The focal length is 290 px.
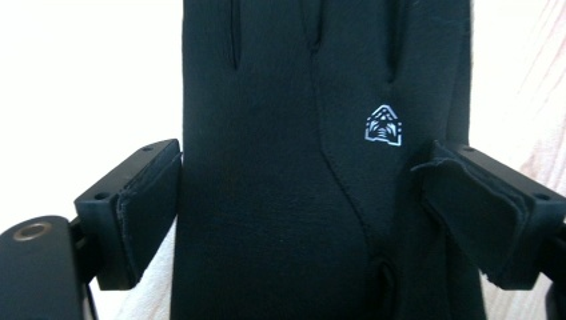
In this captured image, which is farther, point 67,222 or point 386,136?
point 386,136

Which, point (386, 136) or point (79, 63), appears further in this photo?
point (79, 63)

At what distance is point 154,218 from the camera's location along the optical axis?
0.081 metres

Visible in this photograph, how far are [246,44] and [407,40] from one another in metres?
0.059

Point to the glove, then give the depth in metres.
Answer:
(280, 134), 0.101 metres

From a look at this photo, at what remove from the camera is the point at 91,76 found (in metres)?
0.124

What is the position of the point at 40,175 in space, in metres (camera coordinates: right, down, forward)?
(-0.097, 0.006, 0.115)

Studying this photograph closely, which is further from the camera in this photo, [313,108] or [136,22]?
[136,22]

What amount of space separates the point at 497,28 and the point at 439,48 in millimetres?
48

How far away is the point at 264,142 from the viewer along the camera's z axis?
0.330ft

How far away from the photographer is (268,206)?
9.7 cm

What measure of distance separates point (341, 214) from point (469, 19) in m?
0.101

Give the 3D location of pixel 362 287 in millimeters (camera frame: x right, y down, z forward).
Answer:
(25, 41, 92)

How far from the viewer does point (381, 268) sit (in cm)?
9.3

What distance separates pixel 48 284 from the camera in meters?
0.050

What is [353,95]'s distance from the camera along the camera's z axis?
0.103 meters

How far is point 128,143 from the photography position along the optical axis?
118mm

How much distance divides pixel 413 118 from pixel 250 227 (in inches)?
2.65
